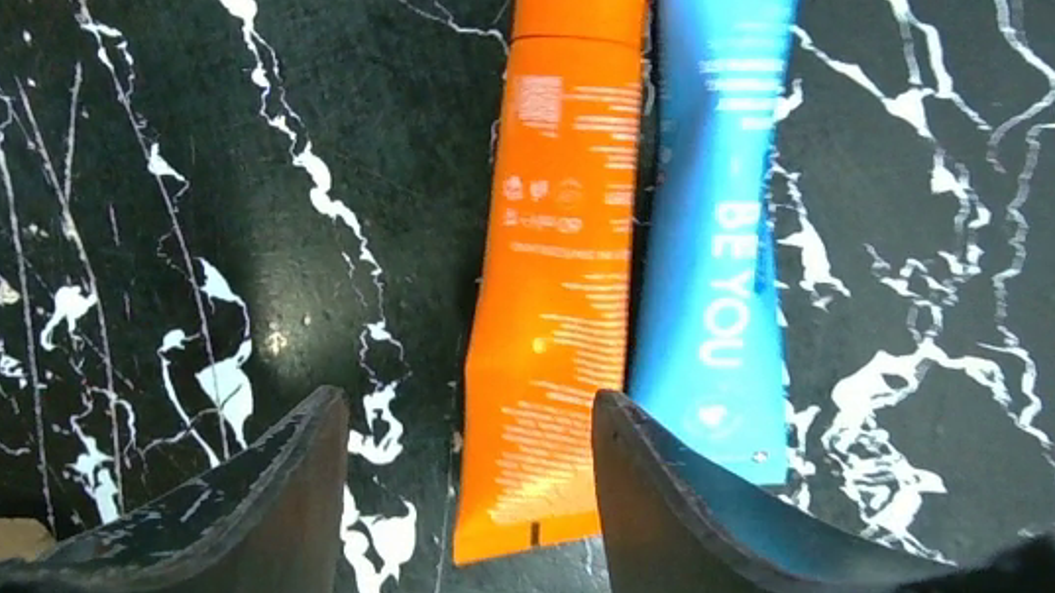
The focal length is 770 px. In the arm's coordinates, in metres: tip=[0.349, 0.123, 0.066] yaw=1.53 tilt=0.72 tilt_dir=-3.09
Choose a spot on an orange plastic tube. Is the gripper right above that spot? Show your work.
Orange plastic tube: at (551, 315)
Going straight down, the gripper lands at: (490, 370)
Offset right in the image ≈ 0.014 m
Offset up in the image ≈ 0.015 m
Image right, in the arm's axes = (cos(yaw), sin(yaw)) = (cos(1.53), sin(1.53)) = (0.041, 0.999)
Image up, in the arm's axes = (-sin(yaw), cos(yaw)) = (-0.999, 0.041)
Move = offset right · image right + offset up · image up = 0.014 · (0.041, 0.999) + 0.015 · (-0.999, 0.041) = (-0.014, 0.015) m
New position = tip + move = (0.349, 0.123) + (-0.014, 0.015) = (0.335, 0.138) m
Distance to move = √((-0.014)² + 0.015²) = 0.021 m
Lined up (within 0.02 m)? 0.021 ≥ 0.02, so no
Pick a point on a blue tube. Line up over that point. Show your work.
Blue tube: at (708, 354)
Going straight down, the gripper lands at: (490, 370)
Offset right in the image ≈ 0.052 m
Offset up in the image ≈ 0.005 m
Image right, in the arm's axes = (cos(yaw), sin(yaw)) = (cos(1.53), sin(1.53)) = (0.041, 0.999)
Image up, in the arm's axes = (-sin(yaw), cos(yaw)) = (-0.999, 0.041)
Move = offset right · image right + offset up · image up = 0.052 · (0.041, 0.999) + 0.005 · (-0.999, 0.041) = (-0.003, 0.052) m
New position = tip + move = (0.349, 0.123) + (-0.003, 0.052) = (0.346, 0.175) m
Distance to move = √((-0.003)² + 0.052²) = 0.052 m
Lined up to begin with (within 0.02 m)? 0.052 ≥ 0.02, so no
